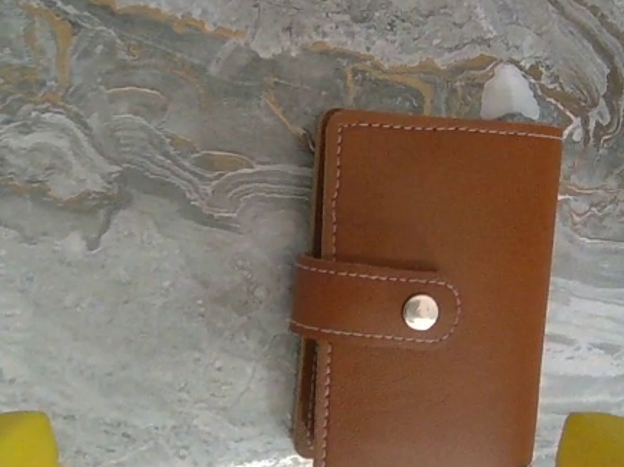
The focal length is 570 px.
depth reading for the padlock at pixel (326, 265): Padlock not found.
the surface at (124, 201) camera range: 153 millimetres.
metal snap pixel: (420, 312)
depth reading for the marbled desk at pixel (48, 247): 149 millimetres.
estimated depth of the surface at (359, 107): 169 millimetres.
